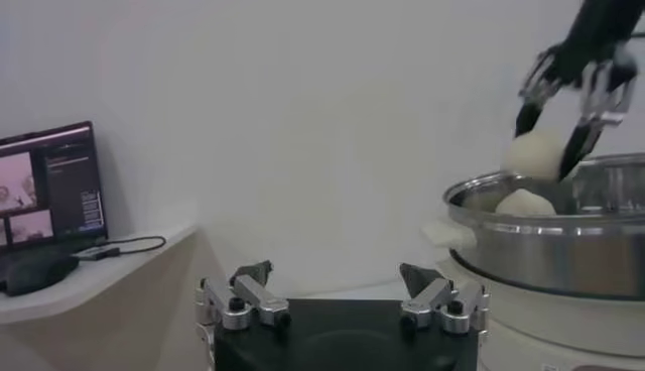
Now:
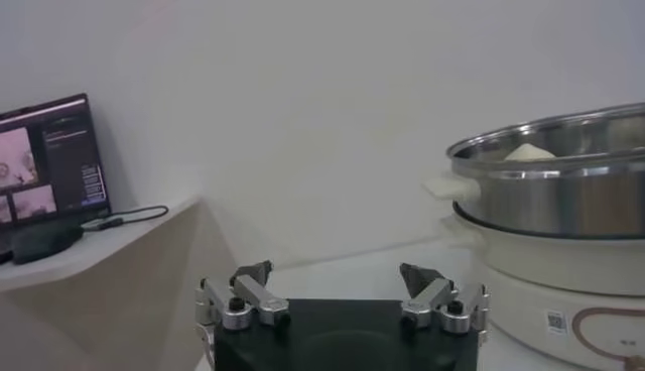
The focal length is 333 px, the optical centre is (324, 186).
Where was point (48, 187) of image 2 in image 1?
[47, 211]
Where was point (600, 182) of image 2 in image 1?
[594, 242]
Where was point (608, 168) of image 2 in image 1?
[601, 229]
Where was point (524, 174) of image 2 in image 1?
[518, 229]
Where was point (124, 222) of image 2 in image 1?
[121, 252]
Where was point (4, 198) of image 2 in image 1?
[1, 221]
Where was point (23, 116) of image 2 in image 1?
[27, 141]
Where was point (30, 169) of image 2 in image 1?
[30, 194]
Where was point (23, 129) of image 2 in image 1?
[26, 154]
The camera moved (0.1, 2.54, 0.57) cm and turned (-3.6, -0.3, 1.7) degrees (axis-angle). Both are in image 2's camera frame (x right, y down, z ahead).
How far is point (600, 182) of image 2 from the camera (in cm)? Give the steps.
Match in image 1: (594, 242)
Lens distortion: small
Corrected for the turn = (594, 242) rotated by (3.6, 0.3, -1.7) degrees = (596, 213)
Parallax in y = 213 - 182 = 31 px
Pixels from centre = 213 - 186 = 27 px
Depth = (focal length * move down - pixels from centre * move ahead) / parallax = (333 * 2.54 - 27 * 0.57) / 31 = (845.82 - 15.39) / 31 = 830.43 / 31 = 26.8 cm
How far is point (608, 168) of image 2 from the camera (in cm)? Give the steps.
Match in image 1: (601, 229)
Lens distortion: small
Corrected for the turn = (601, 229) rotated by (3.6, 0.3, -1.7) degrees = (603, 200)
Parallax in y = 200 - 168 = 32 px
Pixels from centre = 200 - 186 = 14 px
Depth = (focal length * move down - pixels from centre * move ahead) / parallax = (333 * 2.54 - 14 * 0.57) / 32 = (845.82 - 7.98) / 32 = 837.84 / 32 = 26.2 cm
